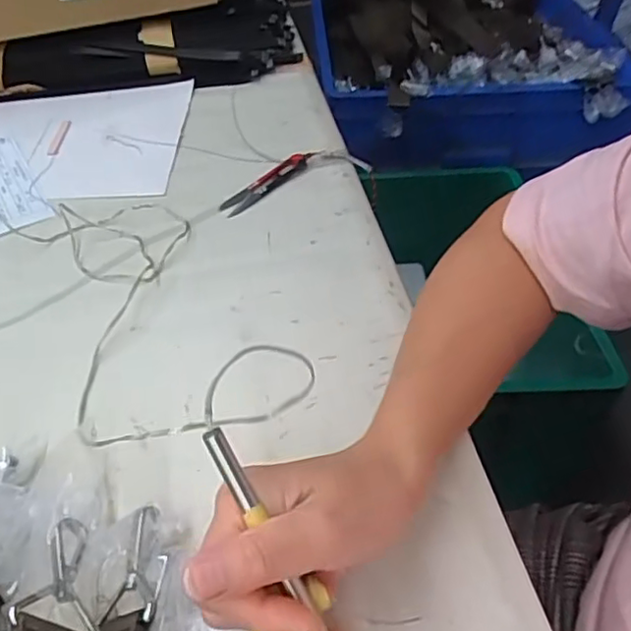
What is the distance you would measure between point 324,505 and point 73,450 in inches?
7.19

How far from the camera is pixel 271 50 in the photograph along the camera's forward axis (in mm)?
806

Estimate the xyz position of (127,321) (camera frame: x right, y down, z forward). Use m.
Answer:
(-0.143, 0.005, 0.467)

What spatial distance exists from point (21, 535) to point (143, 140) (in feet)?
1.555

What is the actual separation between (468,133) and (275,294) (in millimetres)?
968

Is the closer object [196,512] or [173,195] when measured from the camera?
[196,512]

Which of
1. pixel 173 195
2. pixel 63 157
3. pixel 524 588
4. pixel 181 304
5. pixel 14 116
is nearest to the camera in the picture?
pixel 524 588

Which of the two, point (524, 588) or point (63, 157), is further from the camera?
point (63, 157)

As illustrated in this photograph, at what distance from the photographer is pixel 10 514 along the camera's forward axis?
1.086 ft

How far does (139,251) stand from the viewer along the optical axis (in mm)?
536

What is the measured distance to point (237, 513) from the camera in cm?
27.1

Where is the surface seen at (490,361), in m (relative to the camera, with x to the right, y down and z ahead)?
(0.105, 0.027, 0.393)

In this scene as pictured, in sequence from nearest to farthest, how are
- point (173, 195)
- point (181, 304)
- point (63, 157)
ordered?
point (181, 304), point (173, 195), point (63, 157)

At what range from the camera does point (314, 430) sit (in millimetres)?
408

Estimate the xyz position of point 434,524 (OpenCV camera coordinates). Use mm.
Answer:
(63, 112, 356)

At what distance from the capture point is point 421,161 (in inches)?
52.21

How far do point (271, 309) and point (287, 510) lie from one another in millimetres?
226

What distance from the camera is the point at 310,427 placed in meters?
0.408

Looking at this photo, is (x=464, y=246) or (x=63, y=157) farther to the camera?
(x=63, y=157)

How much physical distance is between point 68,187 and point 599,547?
560 mm

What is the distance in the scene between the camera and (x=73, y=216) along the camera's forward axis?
0.552 meters

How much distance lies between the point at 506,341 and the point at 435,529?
121mm

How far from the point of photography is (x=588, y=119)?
130.8 cm
